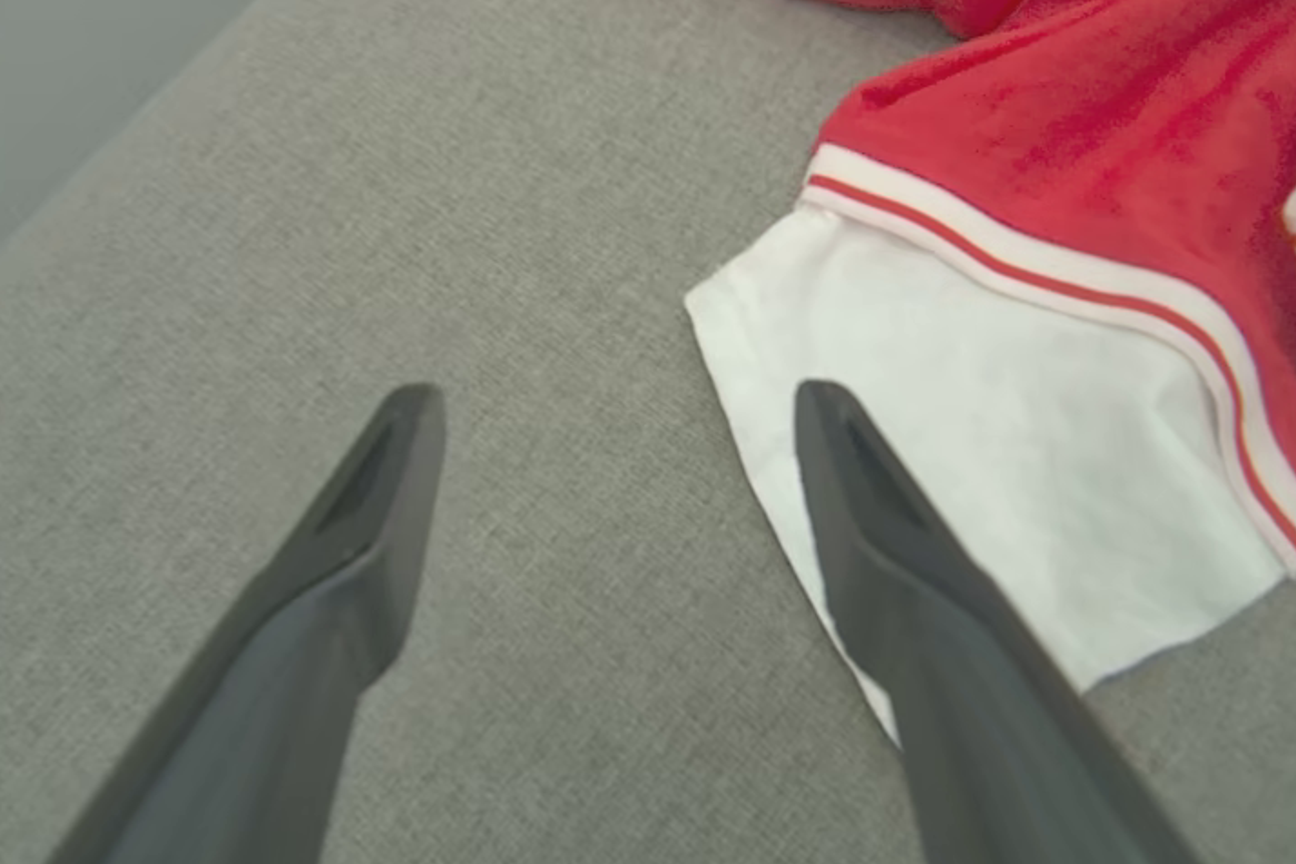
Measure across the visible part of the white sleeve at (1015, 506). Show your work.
Actual size ≈ 11.7 cm
Endpoints: (868, 227), (1107, 678)
Size in the image = √((1107 − 868)² + (678 − 227)²) = 510 px
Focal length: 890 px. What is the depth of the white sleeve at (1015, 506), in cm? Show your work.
Distance from the camera = focal length × actual size / size in the image = 890 × 11.7 / 510 = 20.4 cm
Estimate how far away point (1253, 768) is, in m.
0.184
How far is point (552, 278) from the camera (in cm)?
25.3
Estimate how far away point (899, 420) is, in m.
0.216
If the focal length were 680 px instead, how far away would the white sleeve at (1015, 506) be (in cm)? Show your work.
Distance from the camera = focal length × actual size / size in the image = 680 × 11.7 / 510 = 15.6 cm
